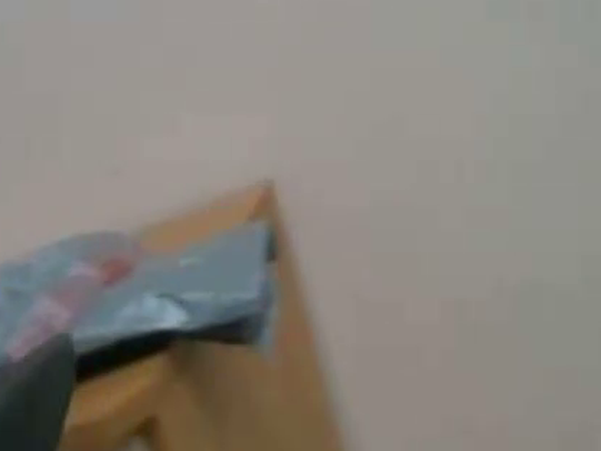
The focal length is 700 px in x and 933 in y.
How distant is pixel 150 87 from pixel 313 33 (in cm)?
15.8

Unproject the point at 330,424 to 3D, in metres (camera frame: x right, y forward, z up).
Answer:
(0.029, 0.671, -0.143)

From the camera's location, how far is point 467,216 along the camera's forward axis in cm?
64.8

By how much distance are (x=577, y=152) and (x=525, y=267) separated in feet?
0.299

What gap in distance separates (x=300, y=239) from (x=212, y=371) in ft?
0.844

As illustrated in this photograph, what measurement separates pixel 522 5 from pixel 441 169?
0.125m

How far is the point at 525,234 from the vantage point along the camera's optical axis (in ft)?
2.118

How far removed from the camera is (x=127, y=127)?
26.53 inches

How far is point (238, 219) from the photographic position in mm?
610

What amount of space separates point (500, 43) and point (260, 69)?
0.697ft

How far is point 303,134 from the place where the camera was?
2.139 ft

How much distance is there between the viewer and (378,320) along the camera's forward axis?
0.684 m

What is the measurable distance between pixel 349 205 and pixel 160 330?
313 mm

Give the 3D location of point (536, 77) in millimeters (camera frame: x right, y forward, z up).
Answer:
(205, 612, 97)

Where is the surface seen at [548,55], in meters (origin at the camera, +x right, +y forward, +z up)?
(0.213, 0.607, 0.110)

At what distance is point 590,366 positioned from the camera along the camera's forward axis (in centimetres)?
66.7

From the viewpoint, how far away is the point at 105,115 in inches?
26.52

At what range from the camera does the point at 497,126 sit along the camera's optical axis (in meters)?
0.626
